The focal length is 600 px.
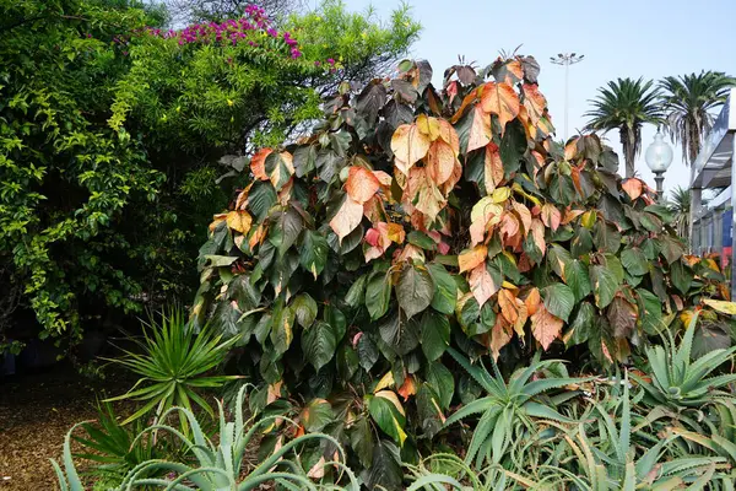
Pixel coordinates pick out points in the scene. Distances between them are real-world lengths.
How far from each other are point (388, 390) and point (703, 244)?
8.50 metres

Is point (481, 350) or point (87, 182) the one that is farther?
point (87, 182)

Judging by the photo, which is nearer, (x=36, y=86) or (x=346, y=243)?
(x=346, y=243)

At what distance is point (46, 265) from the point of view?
418 centimetres

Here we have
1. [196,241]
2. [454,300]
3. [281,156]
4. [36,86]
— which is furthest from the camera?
[196,241]

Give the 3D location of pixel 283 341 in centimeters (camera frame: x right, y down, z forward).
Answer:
(-29, 33, 205)

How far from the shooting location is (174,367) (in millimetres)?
2779

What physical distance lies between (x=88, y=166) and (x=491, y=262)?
10.8ft

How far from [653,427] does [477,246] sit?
0.90m

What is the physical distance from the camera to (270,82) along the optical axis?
5.31 m

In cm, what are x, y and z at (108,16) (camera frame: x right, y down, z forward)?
(-184, -162, 423)

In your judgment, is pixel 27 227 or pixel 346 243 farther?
pixel 27 227

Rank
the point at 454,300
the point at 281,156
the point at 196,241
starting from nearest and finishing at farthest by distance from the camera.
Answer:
the point at 454,300 < the point at 281,156 < the point at 196,241

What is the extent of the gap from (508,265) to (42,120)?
3.61 meters

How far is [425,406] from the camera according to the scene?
2043 mm

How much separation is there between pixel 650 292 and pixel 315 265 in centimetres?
143

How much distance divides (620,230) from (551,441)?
1.00 m

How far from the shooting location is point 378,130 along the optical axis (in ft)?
7.49

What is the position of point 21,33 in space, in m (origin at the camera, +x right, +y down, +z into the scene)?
(-2.26, -1.38, 3.89)

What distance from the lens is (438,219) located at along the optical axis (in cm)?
207

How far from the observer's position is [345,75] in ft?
22.2

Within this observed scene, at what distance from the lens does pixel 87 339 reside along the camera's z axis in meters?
6.11

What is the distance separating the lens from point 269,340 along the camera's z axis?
2.30 meters
